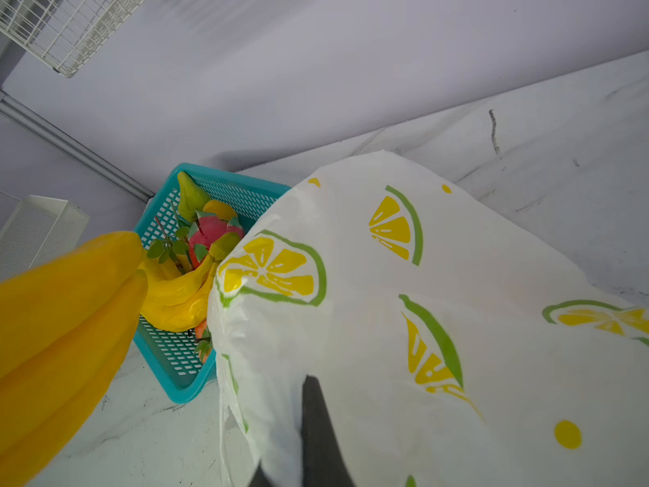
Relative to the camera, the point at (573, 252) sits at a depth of 0.280 meters.
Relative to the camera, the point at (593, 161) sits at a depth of 0.304 meters.
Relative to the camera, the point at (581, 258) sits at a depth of 0.277 meters.
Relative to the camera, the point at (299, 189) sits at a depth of 0.191 meters.
